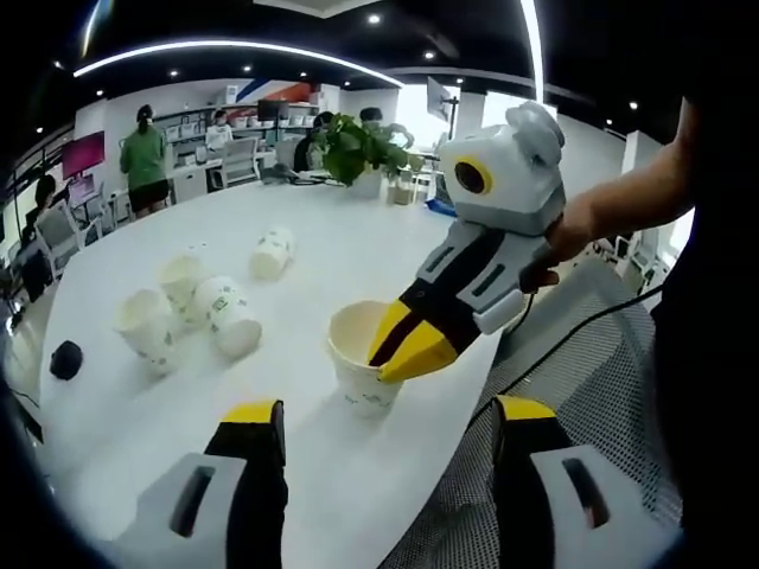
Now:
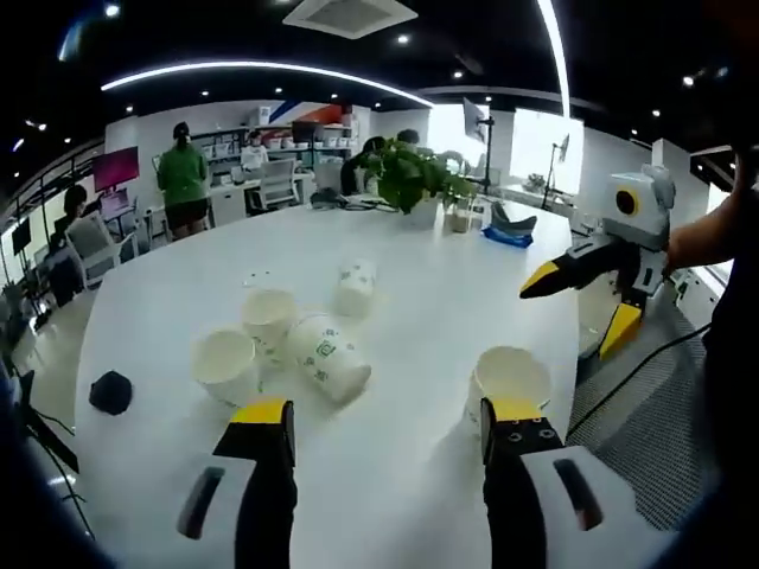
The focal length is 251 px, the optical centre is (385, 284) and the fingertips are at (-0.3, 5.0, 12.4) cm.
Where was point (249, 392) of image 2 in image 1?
[154, 342]
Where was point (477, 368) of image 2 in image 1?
[333, 321]
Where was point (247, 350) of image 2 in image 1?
[155, 304]
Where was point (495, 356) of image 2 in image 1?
[355, 310]
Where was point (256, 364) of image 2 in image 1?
[163, 318]
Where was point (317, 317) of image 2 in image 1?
[221, 276]
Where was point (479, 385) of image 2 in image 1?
[328, 339]
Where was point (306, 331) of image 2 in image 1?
[208, 289]
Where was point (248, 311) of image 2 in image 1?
[164, 273]
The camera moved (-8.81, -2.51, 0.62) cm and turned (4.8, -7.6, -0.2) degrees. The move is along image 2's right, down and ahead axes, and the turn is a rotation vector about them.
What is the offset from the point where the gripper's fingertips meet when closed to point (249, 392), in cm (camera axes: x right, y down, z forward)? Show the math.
In image 1: (154, 342)
Lens distortion: too large to triangulate
Depth by eye ~ 19.5 cm
Right of the camera ~ -12.7 cm
Down from the camera ~ 10.2 cm
From the fingertips = (right, down, depth) - fingertips = (-12.7, 10.2, 19.5) - (-0.3, 5.0, 12.4) = (-12.4, 5.2, 7.1) cm
Between the fingers? no
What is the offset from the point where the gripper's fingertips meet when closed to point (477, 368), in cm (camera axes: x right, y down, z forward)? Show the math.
In image 1: (333, 321)
Lens distortion: too large to triangulate
Depth by eye ~ 19.1 cm
Right of the camera ~ 7.7 cm
Down from the camera ~ 7.0 cm
From the fingertips = (right, down, depth) - fingertips = (7.7, 7.0, 19.1) - (-0.3, 5.0, 12.4) = (8.0, 2.0, 6.7) cm
Between the fingers? no
